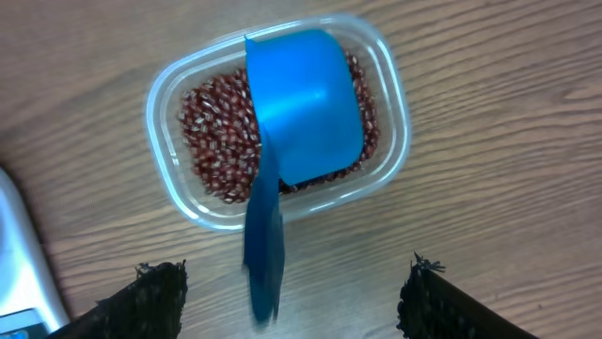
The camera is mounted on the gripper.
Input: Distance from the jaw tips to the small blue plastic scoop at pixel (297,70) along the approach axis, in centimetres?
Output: 8.1
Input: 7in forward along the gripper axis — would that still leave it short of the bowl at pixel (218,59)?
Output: No
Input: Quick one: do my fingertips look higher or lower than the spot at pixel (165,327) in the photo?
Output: Higher
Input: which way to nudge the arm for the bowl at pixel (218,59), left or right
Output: left
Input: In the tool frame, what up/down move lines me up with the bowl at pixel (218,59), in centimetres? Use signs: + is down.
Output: -5.4
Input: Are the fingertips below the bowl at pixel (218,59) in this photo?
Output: Yes
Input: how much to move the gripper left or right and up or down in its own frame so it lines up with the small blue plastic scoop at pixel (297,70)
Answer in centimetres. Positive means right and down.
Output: -0.1, -5.3
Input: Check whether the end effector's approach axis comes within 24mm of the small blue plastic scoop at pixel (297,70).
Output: No
